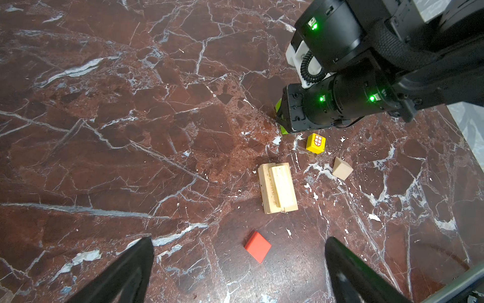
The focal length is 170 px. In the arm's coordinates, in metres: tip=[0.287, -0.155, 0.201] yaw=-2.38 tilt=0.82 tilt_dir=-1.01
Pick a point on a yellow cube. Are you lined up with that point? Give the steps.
Yellow cube: pixel (316, 141)
Spot straight below the gripper: (213, 226)
Error right in the picture ≈ 0.194 m
Error up in the picture ≈ 0.144 m
Picture right, in the arm's axes = (cos(yaw), sin(yaw)) = (cos(-2.38), sin(-2.38)) = (-0.724, -0.690)
Picture up, in the arm's axes = (-sin(yaw), cos(yaw)) = (0.690, -0.724)
Move = error right * picture right + error up * picture up = 0.194 * (-0.724, -0.690) + 0.144 * (0.690, -0.724) = (-0.041, -0.238) m
Goal = tip + move = (0.287, -0.155) + (-0.041, -0.238) = (0.246, -0.393) m
Length of the move = sqrt((-0.041)^2 + (-0.238)^2) = 0.242 m
Lined up (within 0.02 m)? 0.242 >= 0.02, so no
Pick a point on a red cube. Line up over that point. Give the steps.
Red cube: pixel (258, 246)
Spot straight below the gripper: (213, 226)
Error right in the picture ≈ 0.069 m
Error up in the picture ≈ -0.028 m
Picture right, in the arm's axes = (cos(yaw), sin(yaw)) = (cos(-2.38), sin(-2.38)) = (-0.724, -0.690)
Picture up, in the arm's axes = (-sin(yaw), cos(yaw)) = (0.690, -0.724)
Move = error right * picture right + error up * picture up = 0.069 * (-0.724, -0.690) + (-0.028) * (0.690, -0.724) = (-0.069, -0.027) m
Goal = tip + move = (0.287, -0.155) + (-0.069, -0.027) = (0.218, -0.182) m
Length of the move = sqrt((-0.069)^2 + (-0.027)^2) = 0.074 m
Lined up to begin with (within 0.02 m)? 0.074 >= 0.02, so no
